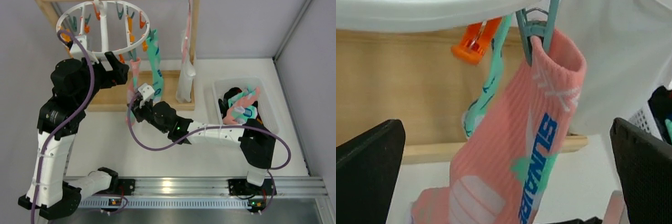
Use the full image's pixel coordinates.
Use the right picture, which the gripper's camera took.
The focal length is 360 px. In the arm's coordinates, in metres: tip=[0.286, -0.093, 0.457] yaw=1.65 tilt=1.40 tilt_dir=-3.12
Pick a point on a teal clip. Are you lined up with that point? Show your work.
Teal clip: pixel (535, 32)
Where the gripper would land if it went straight down: (450, 199)
Gap right in the picture: about 0.023 m
Gap up in the picture: about 0.068 m
Picture right, in the arm's axes = (cos(yaw), sin(yaw)) = (cos(1.65), sin(1.65)) = (-0.079, 0.997)
Picture up, in the arm's axes = (-sin(yaw), cos(yaw)) = (-0.997, -0.079)
Move = gap right * picture right + gap up * picture up = 0.023 * (-0.079, 0.997) + 0.068 * (-0.997, -0.079) = (-0.070, 0.018) m
Target = tip + move = (0.286, -0.093) + (-0.070, 0.018) = (0.216, -0.075) m
Length of the move = sqrt((-0.070)^2 + 0.018^2) = 0.072 m
Lined up (within 0.02 m)? 0.072 >= 0.02, so no
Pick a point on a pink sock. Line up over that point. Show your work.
Pink sock: pixel (515, 154)
Where the gripper would land if it went straight down: (450, 199)
Gap right in the picture: about 0.033 m
Gap up in the picture: about 0.019 m
Picture right, in the arm's axes = (cos(yaw), sin(yaw)) = (cos(1.65), sin(1.65)) = (-0.079, 0.997)
Picture up, in the arm's axes = (-sin(yaw), cos(yaw)) = (-0.997, -0.079)
Move = gap right * picture right + gap up * picture up = 0.033 * (-0.079, 0.997) + 0.019 * (-0.997, -0.079) = (-0.022, 0.031) m
Target = tip + move = (0.286, -0.093) + (-0.022, 0.031) = (0.264, -0.062) m
Length of the move = sqrt((-0.022)^2 + 0.031^2) = 0.038 m
Lined up already (within 0.02 m)? 0.038 >= 0.02, so no
